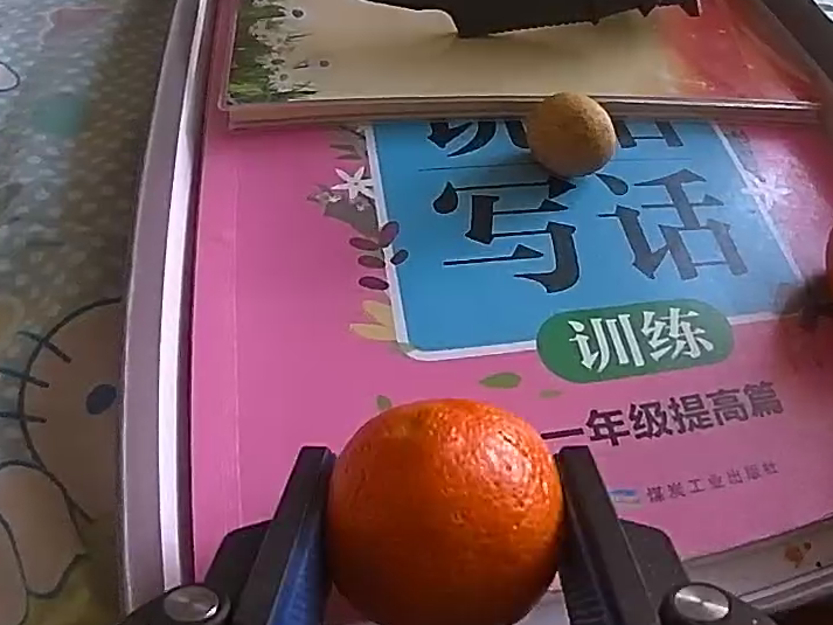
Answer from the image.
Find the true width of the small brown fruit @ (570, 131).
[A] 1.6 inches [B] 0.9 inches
B

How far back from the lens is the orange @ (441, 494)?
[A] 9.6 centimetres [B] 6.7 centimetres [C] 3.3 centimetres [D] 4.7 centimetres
A

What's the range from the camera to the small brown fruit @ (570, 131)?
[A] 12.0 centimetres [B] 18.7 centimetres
B

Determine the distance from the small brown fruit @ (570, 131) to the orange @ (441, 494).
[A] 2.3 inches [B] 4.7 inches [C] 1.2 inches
B

